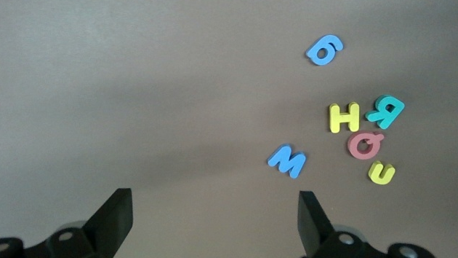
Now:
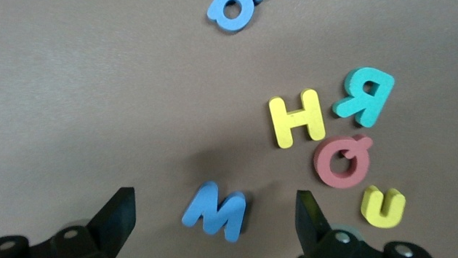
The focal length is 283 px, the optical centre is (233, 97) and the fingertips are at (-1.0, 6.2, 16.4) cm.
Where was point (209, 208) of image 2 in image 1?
[284, 158]
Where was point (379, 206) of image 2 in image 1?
[379, 172]
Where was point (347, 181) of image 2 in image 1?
[364, 156]
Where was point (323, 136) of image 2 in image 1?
[357, 129]
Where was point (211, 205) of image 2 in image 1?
[285, 156]
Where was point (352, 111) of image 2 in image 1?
[376, 118]
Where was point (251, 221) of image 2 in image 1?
[306, 168]
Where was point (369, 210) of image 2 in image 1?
[373, 174]
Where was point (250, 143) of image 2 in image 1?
[314, 127]
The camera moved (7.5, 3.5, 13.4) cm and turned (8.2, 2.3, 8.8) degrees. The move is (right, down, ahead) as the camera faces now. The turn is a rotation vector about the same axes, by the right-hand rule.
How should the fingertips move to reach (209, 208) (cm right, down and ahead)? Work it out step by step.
Match in image 1: (284, 158)
Lens distortion: small
With the camera's turn undone = (284, 158) rotated by (-8.2, -2.3, -8.8) degrees = (286, 193)
Parallax in x = 286 - 209 = 77 px
Pixels from centre = 286 - 233 = 53 px
Depth = (focal length × move right - pixels from centre × move ahead) / parallax = (283 × 7.5 - 53 × 13.4) / 77 = (2122.5 - 710.2) / 77 = 1412.3 / 77 = 18.3 cm
Right of the camera = (x - centre x) × depth / focal length = (209 - 233) × 18.3 / 283 = -1.6 cm
Down from the camera = (y - centre y) × depth / focal length = (208 - 97) × 18.3 / 283 = 7.2 cm
From the fingertips = (right, down, depth) - fingertips = (-1.6, 7.2, 18.3) - (-1.0, 6.2, 16.4) = (-0.6, 1.0, 1.9) cm
If I closed now, would that point be between the fingertips? no
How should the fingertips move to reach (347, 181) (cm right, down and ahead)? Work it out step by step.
Match in image 1: (364, 156)
Lens distortion: small
With the camera's turn undone = (364, 156) rotated by (-8.2, -2.3, -8.8) degrees = (366, 178)
Parallax in x = 366 - 347 = 19 px
Pixels from centre = 366 - 233 = 133 px
Depth = (focal length × move right - pixels from centre × move ahead) / parallax = (283 × 7.5 - 133 × 13.4) / 19 = (2122.5 - 1782.2) / 19 = 340.3 / 19 = 17.9 cm
Right of the camera = (x - centre x) × depth / focal length = (347 - 233) × 17.9 / 283 = 7.2 cm
Down from the camera = (y - centre y) × depth / focal length = (181 - 97) × 17.9 / 283 = 5.3 cm
From the fingertips = (right, down, depth) - fingertips = (7.2, 5.3, 17.9) - (-1.0, 6.2, 16.4) = (8.2, -0.9, 1.5) cm
If I closed now, would that point be between the fingertips? no
